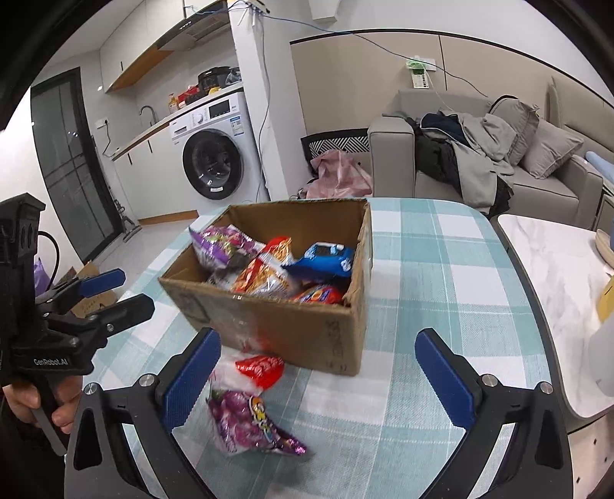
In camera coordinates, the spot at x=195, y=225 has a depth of 55.2 cm.
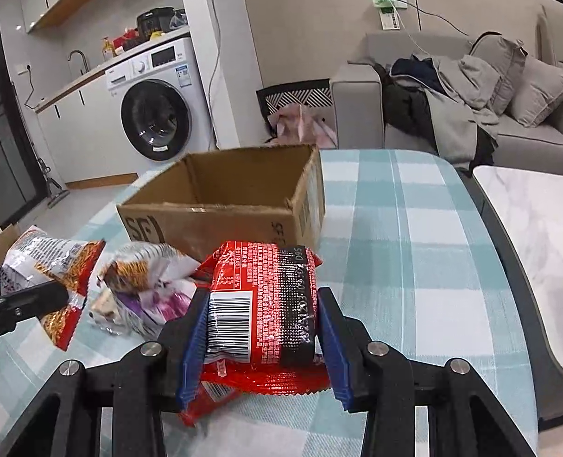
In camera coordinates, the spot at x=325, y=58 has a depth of 149.3 cm.
